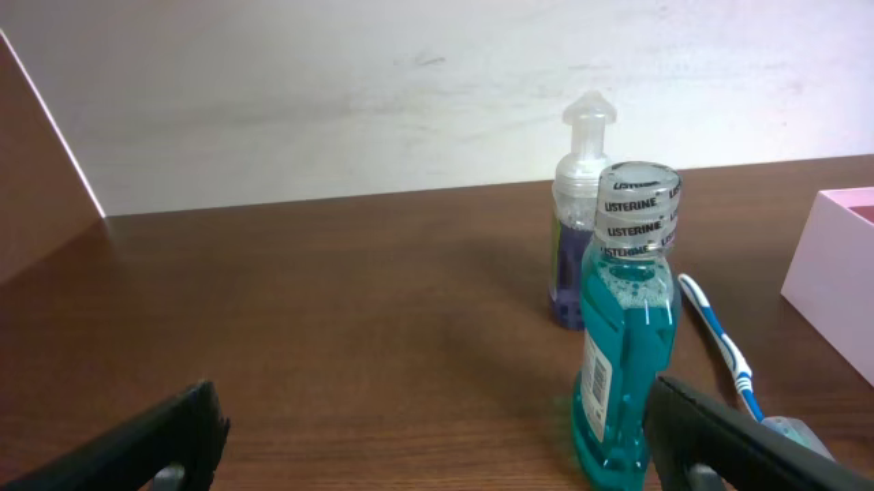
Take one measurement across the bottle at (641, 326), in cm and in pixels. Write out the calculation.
True size ≈ 3.7 cm
Edge pixels: (586, 323), (675, 328)
Size in pixels = √((675 − 586)² + (328 − 323)²) = 89 px
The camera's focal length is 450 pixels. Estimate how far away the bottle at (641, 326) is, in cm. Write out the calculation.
Depth = focal length × true size / size in pixels = 450 × 3.7 / 89 = 18.7 cm
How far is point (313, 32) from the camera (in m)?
0.535
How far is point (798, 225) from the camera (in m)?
0.443
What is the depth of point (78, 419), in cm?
32.7
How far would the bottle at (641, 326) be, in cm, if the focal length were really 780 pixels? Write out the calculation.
Depth = focal length × true size / size in pixels = 780 × 3.7 / 89 = 32.4 cm
